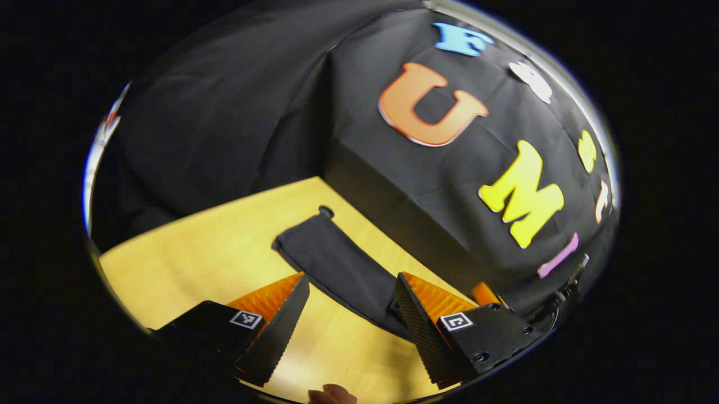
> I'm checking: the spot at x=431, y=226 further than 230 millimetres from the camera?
Yes.
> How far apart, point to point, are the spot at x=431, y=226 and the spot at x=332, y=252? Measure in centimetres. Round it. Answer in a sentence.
distance from the spot at x=431, y=226 to the spot at x=332, y=252 is roughly 34 centimetres
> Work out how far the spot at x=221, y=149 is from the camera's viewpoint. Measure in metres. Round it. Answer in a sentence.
The depth of the spot at x=221, y=149 is 0.46 metres.
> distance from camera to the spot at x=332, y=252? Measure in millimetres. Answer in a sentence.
The depth of the spot at x=332, y=252 is 395 millimetres.
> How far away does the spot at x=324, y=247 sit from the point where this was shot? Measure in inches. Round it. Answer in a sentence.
Measured from the camera, the spot at x=324, y=247 is 16 inches away.
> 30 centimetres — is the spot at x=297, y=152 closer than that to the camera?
No.
